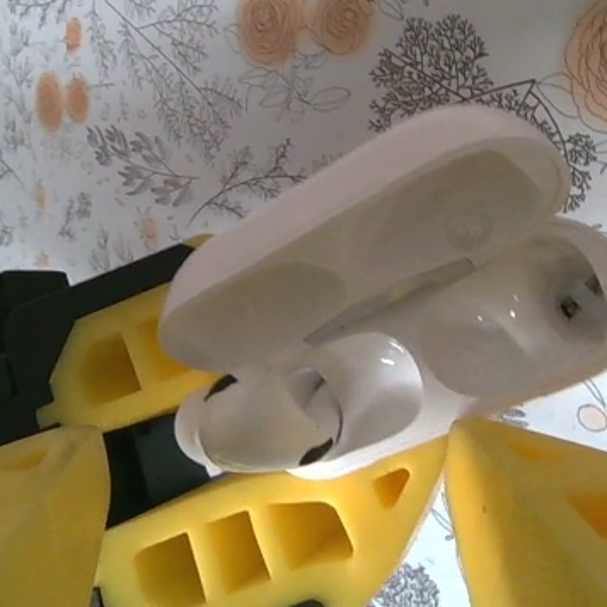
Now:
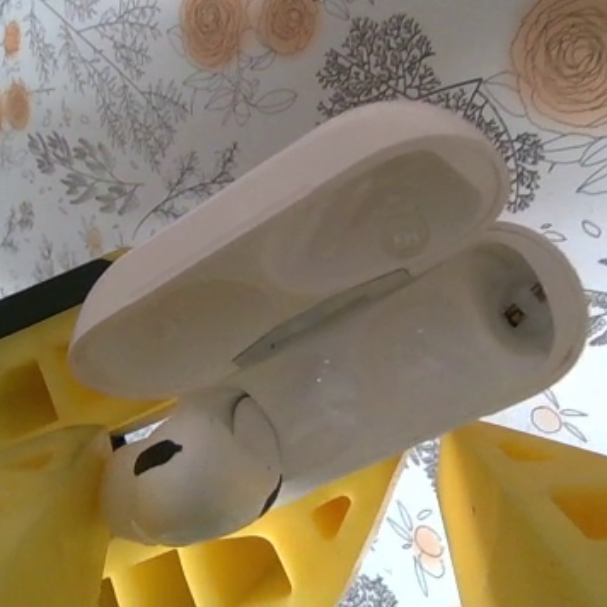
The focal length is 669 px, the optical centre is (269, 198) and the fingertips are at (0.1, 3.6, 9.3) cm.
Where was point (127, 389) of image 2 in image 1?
[209, 363]
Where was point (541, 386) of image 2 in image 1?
[593, 374]
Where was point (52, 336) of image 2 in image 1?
[135, 314]
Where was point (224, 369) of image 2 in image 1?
[296, 347]
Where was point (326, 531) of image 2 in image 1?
[386, 500]
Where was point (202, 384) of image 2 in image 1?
[276, 360]
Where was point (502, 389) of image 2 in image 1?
[555, 376]
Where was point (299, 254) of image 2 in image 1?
[370, 243]
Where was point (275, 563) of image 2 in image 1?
[338, 528]
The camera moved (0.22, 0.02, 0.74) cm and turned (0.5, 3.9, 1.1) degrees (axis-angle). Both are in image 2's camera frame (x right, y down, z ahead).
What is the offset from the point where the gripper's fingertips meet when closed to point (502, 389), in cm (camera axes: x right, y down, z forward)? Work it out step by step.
Same point in image 1: (555, 376)
Lens distortion: small
With the camera's turn undone = (555, 376) rotated by (-0.5, -3.9, -1.1) degrees = (506, 373)
Shift in y = 373 - 389 = -16 px
Pixels from centre = 373 - 198 = 175 px
Depth = (focal length * move down - pixels from centre * move ahead) / shift = (669 * 0.02 - 175 * 0.74) / (-16) = (13.38 - 129.5) / (-16) = -116.12 / (-16) = 7.3 cm
Right of the camera = (x - centre x) * depth / focal length = (502 - 269) * 7.3 / 669 = 2.5 cm
Down from the camera = (y - centre y) * depth / focal length = (389 - 198) * 7.3 / 669 = 2.1 cm
From the fingertips = (right, down, depth) - fingertips = (2.5, 2.1, 7.3) - (0.1, 3.6, 9.3) = (2.4, -1.5, -2.0) cm
Would closing now pinch that exact spot? no
